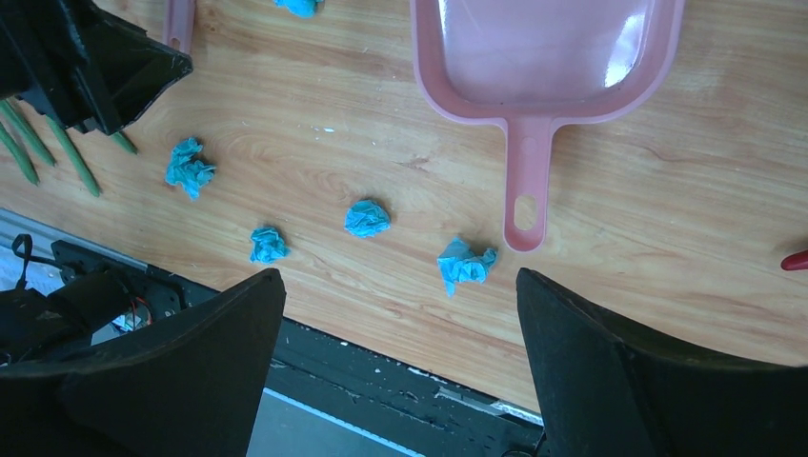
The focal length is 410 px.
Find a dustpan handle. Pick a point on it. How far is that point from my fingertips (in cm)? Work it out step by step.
Where the fingertips would meet: pixel (383, 276), depth ≈ 14.9 cm
Dustpan handle: pixel (529, 130), depth ≈ 24.0 cm
Ahead = object depth - fingertip depth = 24.0 - 14.9 = 9.1 cm
Right of the fingertips ≈ 8.2 cm
Down from the fingertips ≈ -7.4 cm
Distance = sqrt(ahead^2 + right^2 + down^2) = sqrt(9.1^2 + 8.2^2 + (-7.4)^2) = 14.3 cm
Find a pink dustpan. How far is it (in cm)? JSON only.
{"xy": [534, 66], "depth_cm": 25.2}
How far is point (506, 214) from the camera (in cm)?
25.3
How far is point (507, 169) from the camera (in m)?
0.245
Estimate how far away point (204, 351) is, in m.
0.089
